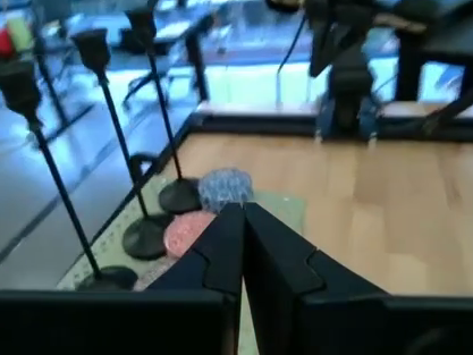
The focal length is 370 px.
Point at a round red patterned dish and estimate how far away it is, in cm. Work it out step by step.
Location: (191, 224)
Edge pixels: (167, 251), (200, 210)
Apparent span = √((200 - 167)² + (251 - 210)²) = 53 px
Real span ≈ 5.6 cm
Depth = focal length × real span / apparent span = 370 × 5.6 / 53 = 39.1 cm
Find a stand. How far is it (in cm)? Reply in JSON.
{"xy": [180, 202], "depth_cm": 45.4}
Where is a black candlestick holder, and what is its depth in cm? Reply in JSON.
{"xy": [14, 75], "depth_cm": 23.4}
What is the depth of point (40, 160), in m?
2.74
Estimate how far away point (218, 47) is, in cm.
315.7
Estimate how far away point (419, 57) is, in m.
1.00
